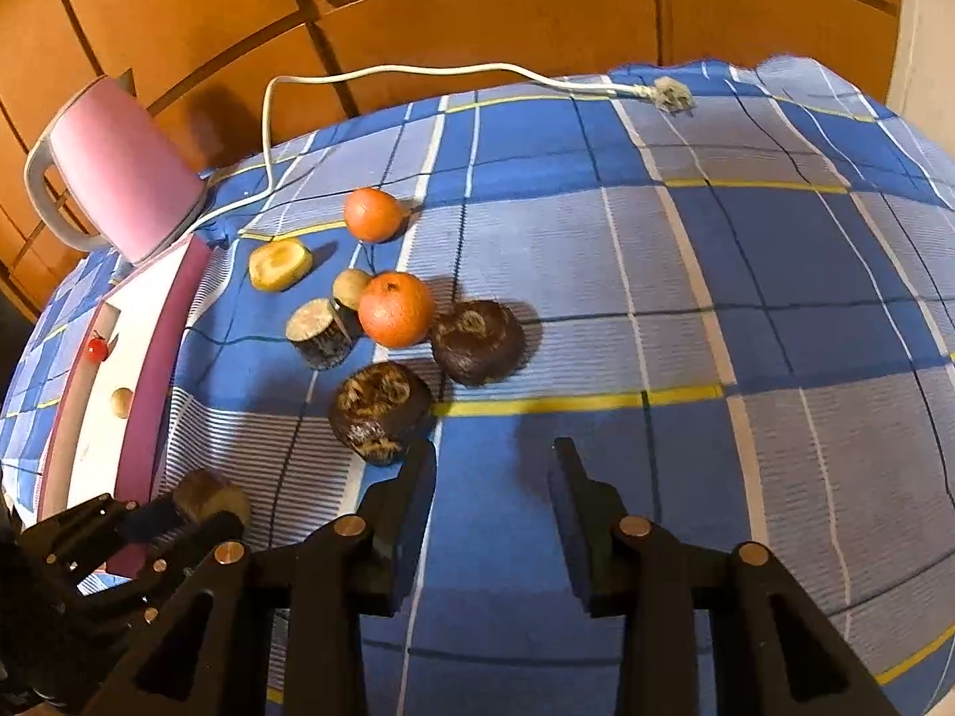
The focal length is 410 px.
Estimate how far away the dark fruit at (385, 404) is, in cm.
18.1
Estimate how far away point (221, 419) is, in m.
0.20
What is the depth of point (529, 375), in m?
0.19
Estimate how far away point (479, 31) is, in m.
0.35
